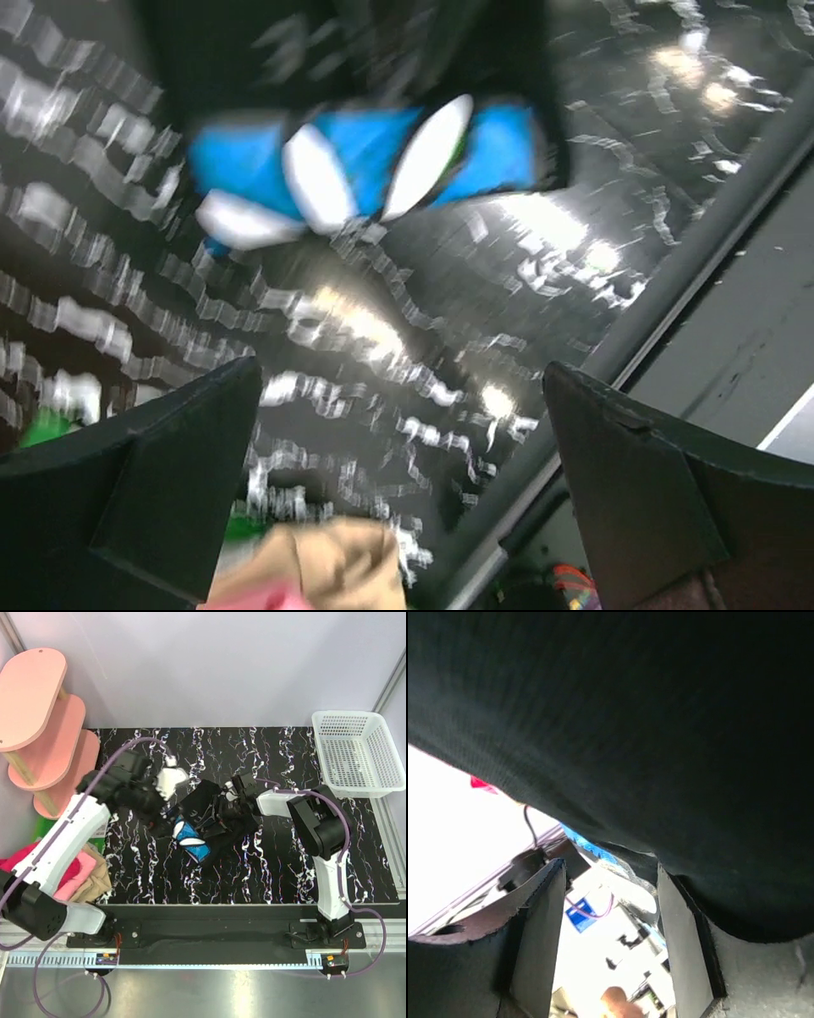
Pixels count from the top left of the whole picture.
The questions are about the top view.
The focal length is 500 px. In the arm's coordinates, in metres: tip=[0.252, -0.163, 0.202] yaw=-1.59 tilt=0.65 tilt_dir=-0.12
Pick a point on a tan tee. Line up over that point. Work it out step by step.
Tan tee: pixel (318, 559)
Spot straight below the gripper: (382, 276)
Error right in the picture ~ -0.046 m
Error up in the picture ~ -0.202 m
Picture right, in the arm's axes = (cos(yaw), sin(yaw)) = (cos(-1.59), sin(-1.59)) = (-0.019, -1.000)
Picture up, in the arm's axes = (-sin(yaw), cos(yaw)) = (1.000, -0.019)
Move = error right * picture right + error up * picture up = -0.046 * (-0.019, -1.000) + (-0.202) * (1.000, -0.019) = (-0.201, 0.050) m
Target = tip + move = (0.252, -0.163) + (-0.201, 0.050) = (0.051, -0.113) m
Distance to move = sqrt((-0.201)**2 + 0.050**2) = 0.207 m
Already lined up (within 0.02 m)? 0.207 >= 0.02, so no
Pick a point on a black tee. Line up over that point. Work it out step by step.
Black tee: pixel (369, 165)
Spot straight below the gripper: (382, 276)
Error right in the picture ~ -0.008 m
Error up in the picture ~ 0.070 m
Picture right, in the arm's axes = (cos(yaw), sin(yaw)) = (cos(-1.59), sin(-1.59)) = (-0.019, -1.000)
Picture up, in the arm's axes = (-sin(yaw), cos(yaw)) = (1.000, -0.019)
Move = error right * picture right + error up * picture up = -0.008 * (-0.019, -1.000) + 0.070 * (1.000, -0.019) = (0.070, 0.007) m
Target = tip + move = (0.252, -0.163) + (0.070, 0.007) = (0.322, -0.156) m
Distance to move = sqrt(0.070**2 + 0.007**2) = 0.070 m
Already lined up (within 0.02 m)? 0.070 >= 0.02, so no
